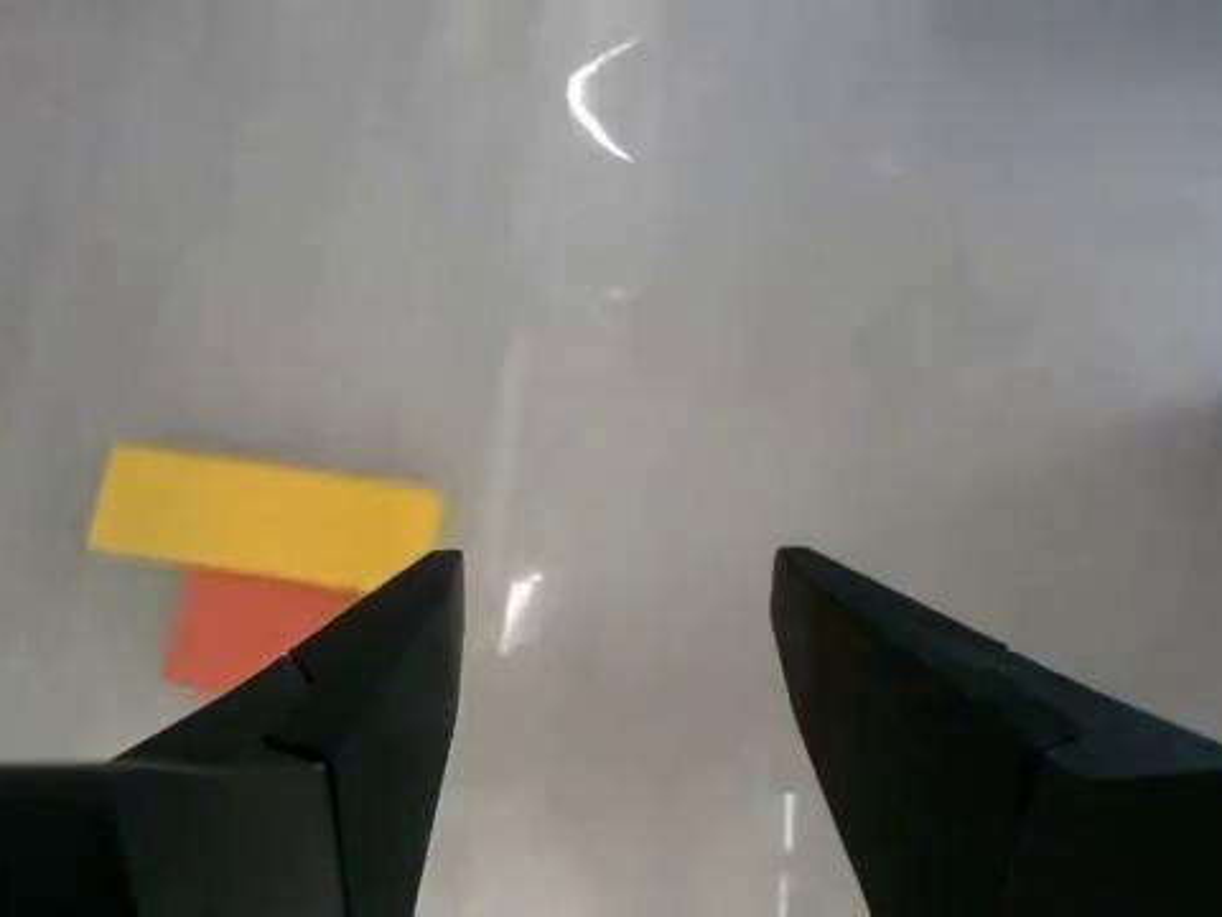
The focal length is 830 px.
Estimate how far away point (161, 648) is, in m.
0.221
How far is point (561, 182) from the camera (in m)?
0.244
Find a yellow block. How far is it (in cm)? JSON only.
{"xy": [199, 510], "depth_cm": 21.3}
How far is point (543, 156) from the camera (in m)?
0.246
